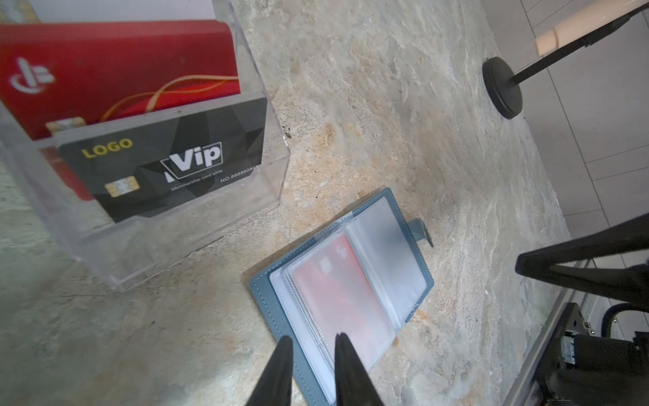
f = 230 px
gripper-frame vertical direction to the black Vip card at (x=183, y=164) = Up
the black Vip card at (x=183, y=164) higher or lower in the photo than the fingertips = Higher
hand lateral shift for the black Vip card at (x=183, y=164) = Left 2.5 in
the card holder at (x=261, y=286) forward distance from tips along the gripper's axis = 2.0 in
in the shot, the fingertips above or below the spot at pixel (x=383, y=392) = Above
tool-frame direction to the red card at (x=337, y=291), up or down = Down
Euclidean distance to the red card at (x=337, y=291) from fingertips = 2.8 in
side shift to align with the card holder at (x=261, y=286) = Left 1.2 in
